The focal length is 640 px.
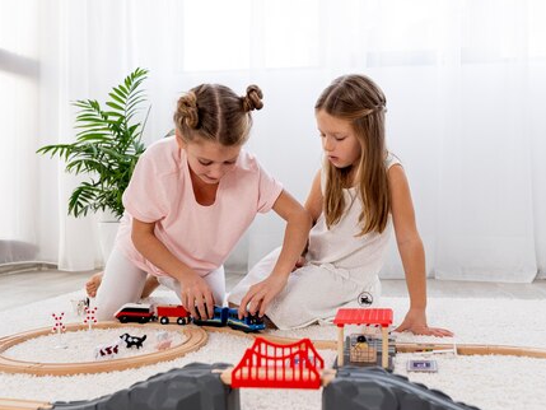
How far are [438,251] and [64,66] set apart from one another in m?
2.09

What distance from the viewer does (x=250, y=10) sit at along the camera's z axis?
3.14 metres

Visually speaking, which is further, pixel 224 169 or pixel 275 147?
pixel 275 147

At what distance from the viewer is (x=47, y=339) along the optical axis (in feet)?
5.33

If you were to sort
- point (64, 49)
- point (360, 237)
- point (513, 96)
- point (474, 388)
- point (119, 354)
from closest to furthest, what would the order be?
point (474, 388) < point (119, 354) < point (360, 237) < point (513, 96) < point (64, 49)

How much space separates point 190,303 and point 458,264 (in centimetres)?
158

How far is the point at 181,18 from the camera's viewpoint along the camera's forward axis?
326 cm

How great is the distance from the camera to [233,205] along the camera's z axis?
1800mm

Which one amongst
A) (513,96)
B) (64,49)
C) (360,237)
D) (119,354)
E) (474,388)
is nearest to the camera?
(474,388)

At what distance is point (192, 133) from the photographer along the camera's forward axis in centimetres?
154

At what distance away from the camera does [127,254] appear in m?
1.97

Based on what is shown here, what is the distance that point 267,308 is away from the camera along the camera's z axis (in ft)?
5.72

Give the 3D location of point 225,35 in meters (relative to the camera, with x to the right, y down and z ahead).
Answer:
(-0.23, -0.85, 3.23)

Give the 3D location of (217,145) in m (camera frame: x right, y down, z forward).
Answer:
(-0.13, -0.14, 1.51)

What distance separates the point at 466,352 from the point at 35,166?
268 cm

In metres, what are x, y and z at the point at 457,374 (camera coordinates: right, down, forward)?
(0.37, 0.34, 1.25)

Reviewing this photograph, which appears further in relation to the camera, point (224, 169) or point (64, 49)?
point (64, 49)

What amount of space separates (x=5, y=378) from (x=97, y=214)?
204cm

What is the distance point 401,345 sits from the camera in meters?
1.44

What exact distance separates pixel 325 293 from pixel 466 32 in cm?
170

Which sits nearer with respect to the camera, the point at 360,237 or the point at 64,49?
the point at 360,237

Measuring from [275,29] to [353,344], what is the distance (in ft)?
7.02

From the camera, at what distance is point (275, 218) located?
3.07 metres
